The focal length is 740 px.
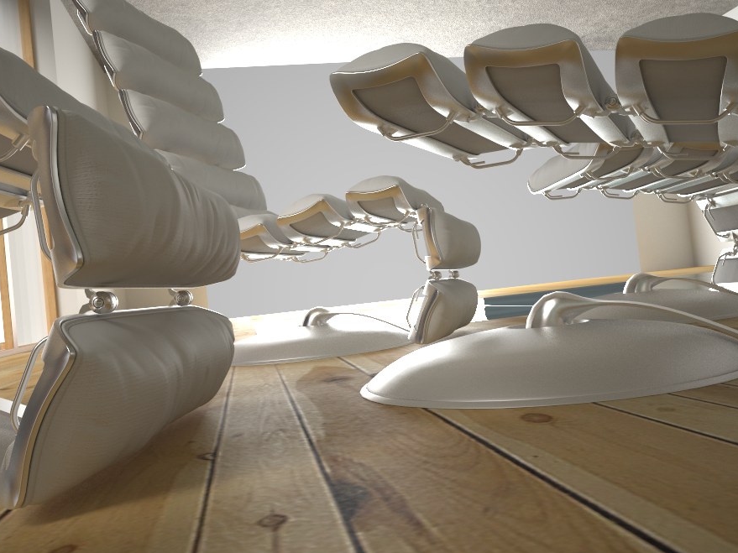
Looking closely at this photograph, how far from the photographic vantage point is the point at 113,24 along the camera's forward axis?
6.09 feet

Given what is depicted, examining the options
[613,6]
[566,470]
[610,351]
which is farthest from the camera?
[613,6]

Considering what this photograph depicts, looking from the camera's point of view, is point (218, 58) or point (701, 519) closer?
point (701, 519)

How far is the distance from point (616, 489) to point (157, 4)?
5.88 m

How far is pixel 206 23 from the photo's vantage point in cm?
611

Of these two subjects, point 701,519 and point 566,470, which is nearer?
point 701,519

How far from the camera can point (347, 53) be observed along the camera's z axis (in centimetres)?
722

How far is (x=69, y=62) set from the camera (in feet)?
18.0

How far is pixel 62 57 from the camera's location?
17.3 ft

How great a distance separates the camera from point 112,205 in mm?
561

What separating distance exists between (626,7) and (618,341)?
262 inches

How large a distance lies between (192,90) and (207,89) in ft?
0.30

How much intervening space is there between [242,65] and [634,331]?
6.88 metres

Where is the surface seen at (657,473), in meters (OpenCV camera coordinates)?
(0.19, 0.13, 0.49)

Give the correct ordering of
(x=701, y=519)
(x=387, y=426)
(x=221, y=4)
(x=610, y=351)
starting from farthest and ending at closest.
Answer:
(x=221, y=4) > (x=610, y=351) > (x=387, y=426) > (x=701, y=519)

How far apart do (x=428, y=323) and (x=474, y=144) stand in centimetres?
49

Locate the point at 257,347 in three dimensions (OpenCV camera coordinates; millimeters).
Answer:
(-258, 165, 1735)

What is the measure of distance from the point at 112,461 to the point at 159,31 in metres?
1.68

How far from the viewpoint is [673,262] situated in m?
8.03

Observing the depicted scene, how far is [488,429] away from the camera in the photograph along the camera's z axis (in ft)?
2.29

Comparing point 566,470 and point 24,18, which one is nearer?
point 566,470

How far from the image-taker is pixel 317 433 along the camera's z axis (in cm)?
77

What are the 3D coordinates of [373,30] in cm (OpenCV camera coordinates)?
(4, -221, 665)
